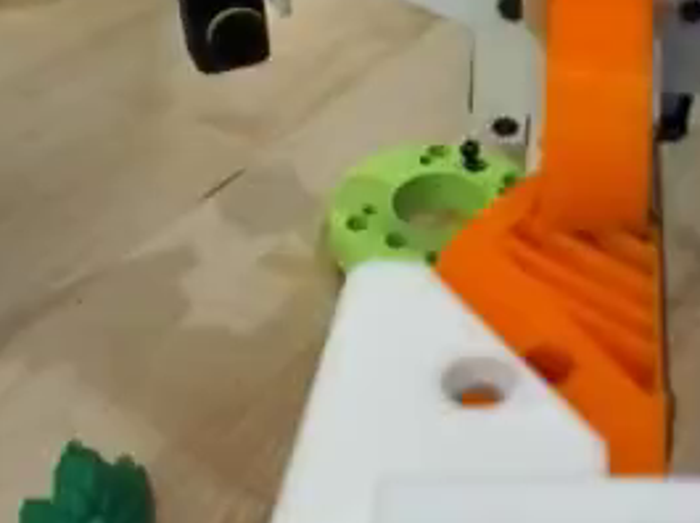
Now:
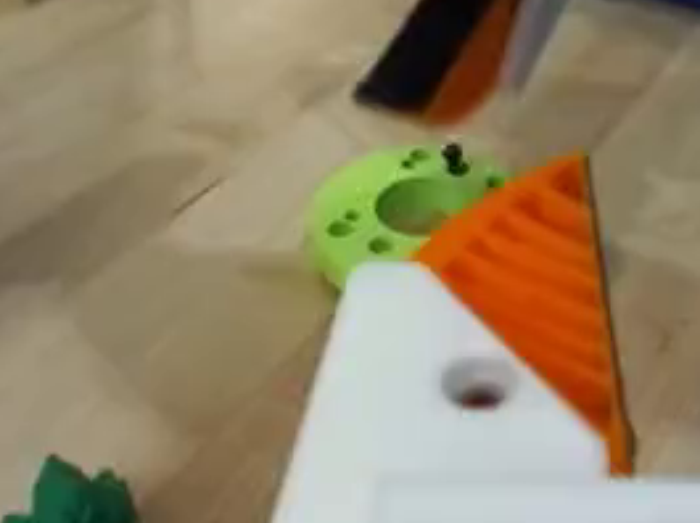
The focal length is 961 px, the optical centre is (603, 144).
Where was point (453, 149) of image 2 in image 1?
[471, 145]
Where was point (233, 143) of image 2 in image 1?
[253, 136]
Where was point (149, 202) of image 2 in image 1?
[169, 192]
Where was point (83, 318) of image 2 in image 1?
[104, 305]
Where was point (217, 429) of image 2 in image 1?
[236, 416]
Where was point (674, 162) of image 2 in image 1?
[690, 160]
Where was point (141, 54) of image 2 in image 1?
[163, 46]
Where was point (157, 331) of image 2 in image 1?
[176, 319]
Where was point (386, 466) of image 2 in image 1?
on the gripper
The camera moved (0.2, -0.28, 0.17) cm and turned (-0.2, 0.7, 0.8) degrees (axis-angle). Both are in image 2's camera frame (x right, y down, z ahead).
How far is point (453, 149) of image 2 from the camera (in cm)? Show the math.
Same point in image 1: (471, 145)
Lens distortion: small
Without the rotation = (471, 145) rotated by (0.2, -0.7, -0.8) degrees = (459, 144)
Shift in x = 459 - 453 = 6 px, too small to triangulate
Estimated depth: about 41.8 cm
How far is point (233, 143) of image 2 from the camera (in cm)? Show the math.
Same point in image 1: (253, 136)
Lens distortion: small
Without the rotation = (253, 136) rotated by (0.2, -0.7, -0.8) degrees = (240, 138)
Shift in x = 240 - 233 = 7 px, too small to triangulate
Estimated depth: about 45.3 cm
